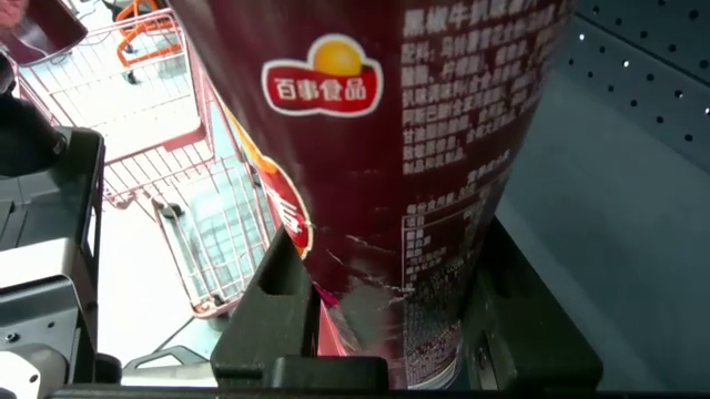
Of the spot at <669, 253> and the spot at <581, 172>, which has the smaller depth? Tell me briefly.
The spot at <669, 253> is nearer the lens.

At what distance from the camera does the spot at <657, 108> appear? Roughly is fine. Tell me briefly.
Somewhere near 11 in.

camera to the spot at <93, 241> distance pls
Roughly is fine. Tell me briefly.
It's about 19 in away.

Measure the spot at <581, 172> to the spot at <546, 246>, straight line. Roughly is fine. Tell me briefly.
I'd say 3 in.

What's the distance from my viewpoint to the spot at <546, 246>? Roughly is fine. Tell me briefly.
Roughly 9 in.

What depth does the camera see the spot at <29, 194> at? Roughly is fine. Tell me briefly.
It's 18 in away.

